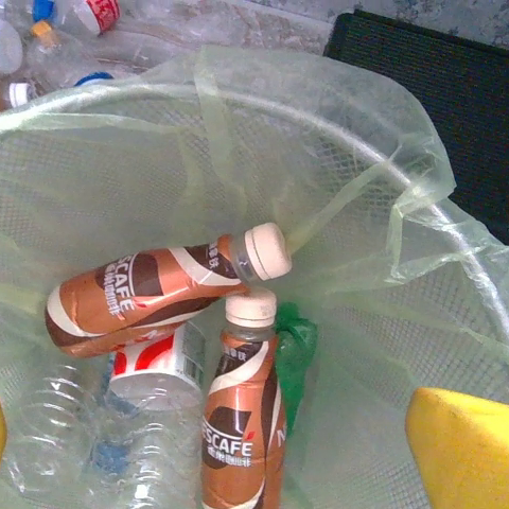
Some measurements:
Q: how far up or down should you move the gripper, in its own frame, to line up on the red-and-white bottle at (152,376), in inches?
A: In gripper coordinates, the vertical correction needed to align with the red-and-white bottle at (152,376) is 4.8 in down.
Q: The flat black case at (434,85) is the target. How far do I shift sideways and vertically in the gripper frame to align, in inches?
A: The alignment correction needed for the flat black case at (434,85) in the gripper's frame is 9.2 in to the right and 2.0 in up.
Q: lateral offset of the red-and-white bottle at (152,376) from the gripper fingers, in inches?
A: Maybe 1.3 in to the left.
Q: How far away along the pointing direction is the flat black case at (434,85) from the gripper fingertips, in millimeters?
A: The flat black case at (434,85) is 376 mm ahead.
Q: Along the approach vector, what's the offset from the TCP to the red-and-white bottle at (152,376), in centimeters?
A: That'd be 14.7 cm.
